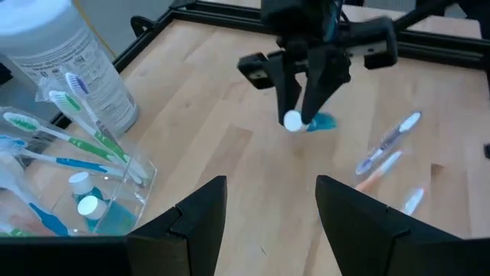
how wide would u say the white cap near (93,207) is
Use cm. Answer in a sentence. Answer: The white cap near (93,207) is roughly 3.0 cm across.
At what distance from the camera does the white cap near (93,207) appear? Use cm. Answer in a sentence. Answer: The white cap near (93,207) has a depth from the camera of 28.2 cm.
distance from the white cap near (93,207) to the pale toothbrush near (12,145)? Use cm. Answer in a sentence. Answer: The real-world distance between the white cap near (93,207) and the pale toothbrush near (12,145) is approximately 9.9 cm.
